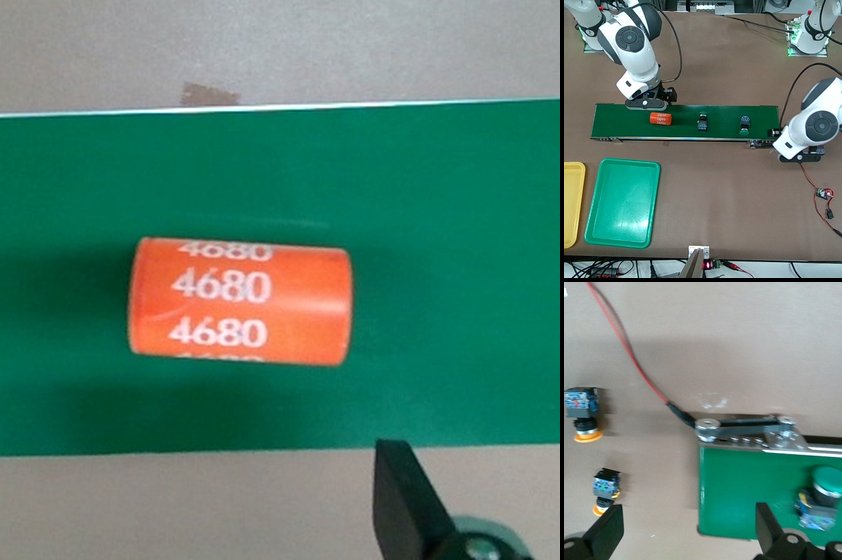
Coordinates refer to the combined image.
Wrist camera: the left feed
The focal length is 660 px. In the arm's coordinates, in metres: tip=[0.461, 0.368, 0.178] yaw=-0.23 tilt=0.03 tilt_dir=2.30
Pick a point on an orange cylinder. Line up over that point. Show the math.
Orange cylinder: pixel (238, 299)
Where the gripper would land: (206, 364)
Gap right in the picture: about 0.012 m
Gap up in the picture: about 0.024 m
Picture right, in the arm's axes = (cos(yaw), sin(yaw)) = (cos(-0.23), sin(-0.23)) = (0.974, -0.228)
Picture up, in the arm's axes = (-sin(yaw), cos(yaw)) = (0.228, 0.974)
Move = gap right * picture right + gap up * picture up = 0.012 * (0.974, -0.228) + 0.024 * (0.228, 0.974) = (0.017, 0.021) m
Target = tip + move = (0.461, 0.368) + (0.017, 0.021) = (0.478, 0.389) m
Distance to move = sqrt(0.017^2 + 0.021^2) = 0.027 m
Already lined up (within 0.02 m)? 0.027 >= 0.02, so no
